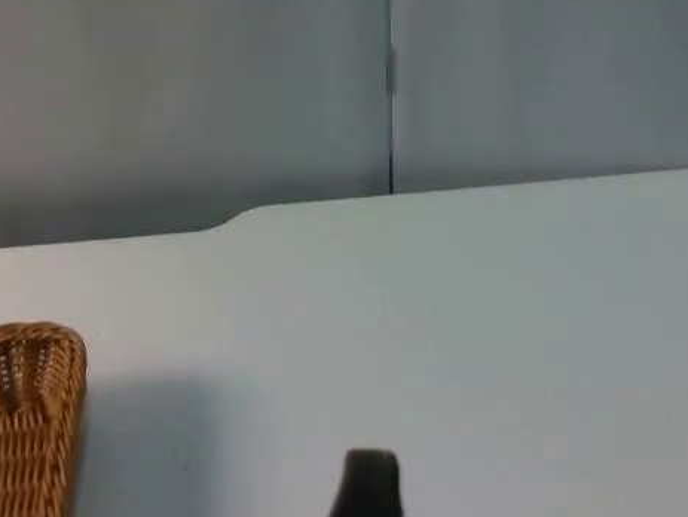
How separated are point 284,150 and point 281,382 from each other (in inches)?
9.50

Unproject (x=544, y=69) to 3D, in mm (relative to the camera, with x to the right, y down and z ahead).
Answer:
(167, -158, 762)

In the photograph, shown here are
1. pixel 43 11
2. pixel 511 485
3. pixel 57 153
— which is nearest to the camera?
pixel 511 485

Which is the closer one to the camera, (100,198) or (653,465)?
(653,465)

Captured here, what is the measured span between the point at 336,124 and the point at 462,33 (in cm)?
13.2

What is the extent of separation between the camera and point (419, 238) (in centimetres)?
76.6

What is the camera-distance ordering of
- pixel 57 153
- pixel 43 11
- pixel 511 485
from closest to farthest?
pixel 511 485 → pixel 43 11 → pixel 57 153

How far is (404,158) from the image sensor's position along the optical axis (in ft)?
2.686

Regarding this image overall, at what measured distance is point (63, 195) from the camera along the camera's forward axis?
32.55 inches

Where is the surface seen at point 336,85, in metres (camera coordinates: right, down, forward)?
(-0.006, -0.146, 0.763)

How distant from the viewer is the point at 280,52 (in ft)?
2.423

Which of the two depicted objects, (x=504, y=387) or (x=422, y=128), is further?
(x=422, y=128)

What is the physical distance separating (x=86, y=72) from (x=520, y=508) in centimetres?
47.8

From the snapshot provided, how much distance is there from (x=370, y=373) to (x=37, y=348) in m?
0.231

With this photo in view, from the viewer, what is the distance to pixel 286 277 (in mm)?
739

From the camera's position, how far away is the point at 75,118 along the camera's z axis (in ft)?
2.529

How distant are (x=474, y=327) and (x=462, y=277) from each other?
5.7 cm

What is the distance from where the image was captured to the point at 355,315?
0.701 meters

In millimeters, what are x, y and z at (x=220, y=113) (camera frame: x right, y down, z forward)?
(-106, -124, 776)

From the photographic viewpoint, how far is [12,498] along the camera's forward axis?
577mm

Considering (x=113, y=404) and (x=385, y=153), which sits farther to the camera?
(x=385, y=153)

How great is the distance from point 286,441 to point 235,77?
0.312 metres

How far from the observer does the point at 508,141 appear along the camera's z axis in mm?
812
